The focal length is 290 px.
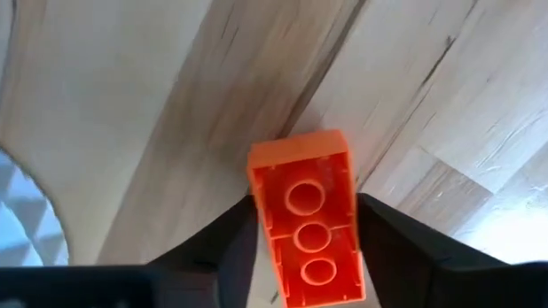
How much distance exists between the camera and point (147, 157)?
111mm

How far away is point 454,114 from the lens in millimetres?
104

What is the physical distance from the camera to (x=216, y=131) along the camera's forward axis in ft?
0.351

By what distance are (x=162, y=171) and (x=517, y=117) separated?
13.6 centimetres

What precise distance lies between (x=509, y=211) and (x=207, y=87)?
135mm

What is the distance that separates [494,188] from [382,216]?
0.068 metres

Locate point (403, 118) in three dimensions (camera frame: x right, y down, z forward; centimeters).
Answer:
(4.8, -1.3, 10.5)

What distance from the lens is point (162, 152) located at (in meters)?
0.110

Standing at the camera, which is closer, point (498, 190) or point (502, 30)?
point (502, 30)

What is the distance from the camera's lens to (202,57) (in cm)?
9.7

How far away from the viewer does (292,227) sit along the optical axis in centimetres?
9.9

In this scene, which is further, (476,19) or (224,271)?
(476,19)

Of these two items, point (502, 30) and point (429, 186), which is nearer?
point (502, 30)

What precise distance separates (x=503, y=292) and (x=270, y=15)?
0.090 m

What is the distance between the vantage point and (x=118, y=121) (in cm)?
10.6

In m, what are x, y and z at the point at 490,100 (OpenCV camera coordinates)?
(0.079, -0.020, 0.102)

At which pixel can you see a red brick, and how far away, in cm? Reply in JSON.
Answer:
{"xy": [306, 228], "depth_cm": 10.1}

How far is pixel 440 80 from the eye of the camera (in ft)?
0.326
